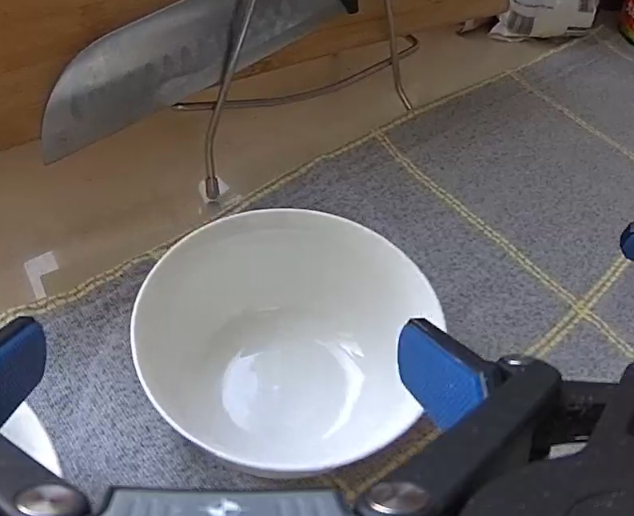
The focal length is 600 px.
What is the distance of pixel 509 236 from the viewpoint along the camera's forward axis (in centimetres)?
32.0

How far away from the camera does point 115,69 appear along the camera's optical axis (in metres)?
0.26

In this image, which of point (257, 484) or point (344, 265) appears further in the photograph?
point (344, 265)

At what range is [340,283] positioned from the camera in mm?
249

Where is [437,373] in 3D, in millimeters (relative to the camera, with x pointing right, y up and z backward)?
(27, -26, -129)

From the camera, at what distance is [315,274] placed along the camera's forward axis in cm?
25.1

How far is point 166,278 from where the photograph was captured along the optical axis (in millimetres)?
220

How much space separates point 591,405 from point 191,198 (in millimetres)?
259

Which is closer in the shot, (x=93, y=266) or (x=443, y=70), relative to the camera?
(x=93, y=266)

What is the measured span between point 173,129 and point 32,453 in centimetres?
23.5

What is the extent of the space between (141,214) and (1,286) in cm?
8.4

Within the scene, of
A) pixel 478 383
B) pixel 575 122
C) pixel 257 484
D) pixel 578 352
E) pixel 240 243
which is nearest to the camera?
pixel 478 383

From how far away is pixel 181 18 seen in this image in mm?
263

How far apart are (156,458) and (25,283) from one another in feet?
0.38

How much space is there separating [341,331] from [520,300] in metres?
0.10

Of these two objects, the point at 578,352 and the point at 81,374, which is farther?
the point at 578,352

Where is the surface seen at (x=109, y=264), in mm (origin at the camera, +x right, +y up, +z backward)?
(-102, -4, -282)

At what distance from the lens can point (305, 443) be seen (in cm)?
22.8

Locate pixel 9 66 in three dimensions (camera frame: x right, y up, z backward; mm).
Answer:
(-138, 85, -233)

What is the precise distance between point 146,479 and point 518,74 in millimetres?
386

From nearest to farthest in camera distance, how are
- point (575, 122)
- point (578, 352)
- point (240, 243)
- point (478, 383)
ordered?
point (478, 383) → point (240, 243) → point (578, 352) → point (575, 122)

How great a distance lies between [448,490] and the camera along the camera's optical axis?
6.4cm

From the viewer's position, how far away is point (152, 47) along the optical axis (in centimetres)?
26.2
